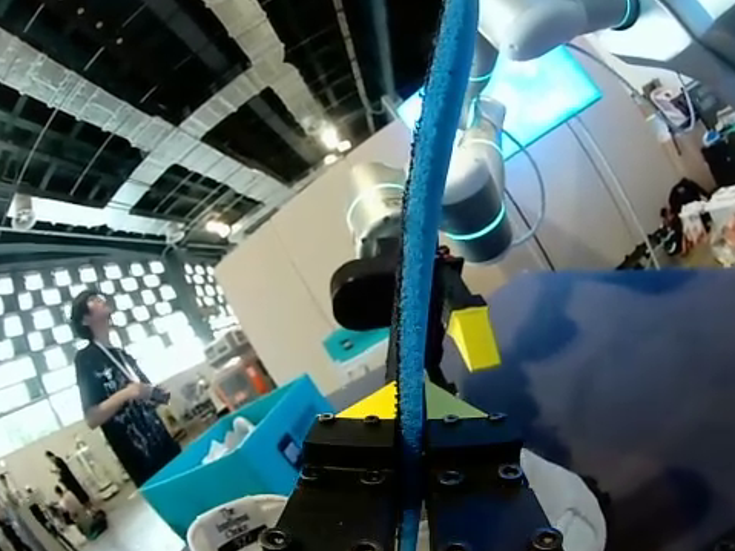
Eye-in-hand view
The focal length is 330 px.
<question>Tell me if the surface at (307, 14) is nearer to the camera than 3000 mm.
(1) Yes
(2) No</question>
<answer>(2) No</answer>
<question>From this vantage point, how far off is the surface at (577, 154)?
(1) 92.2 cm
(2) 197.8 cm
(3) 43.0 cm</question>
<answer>(2) 197.8 cm</answer>
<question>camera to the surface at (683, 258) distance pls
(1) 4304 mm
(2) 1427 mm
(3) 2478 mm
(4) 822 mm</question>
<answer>(2) 1427 mm</answer>
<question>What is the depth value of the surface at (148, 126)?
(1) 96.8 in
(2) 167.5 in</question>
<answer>(2) 167.5 in</answer>
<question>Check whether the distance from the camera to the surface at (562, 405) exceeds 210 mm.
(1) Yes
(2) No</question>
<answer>(1) Yes</answer>
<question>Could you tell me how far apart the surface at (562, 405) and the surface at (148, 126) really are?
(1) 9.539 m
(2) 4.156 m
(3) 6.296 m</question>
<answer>(3) 6.296 m</answer>
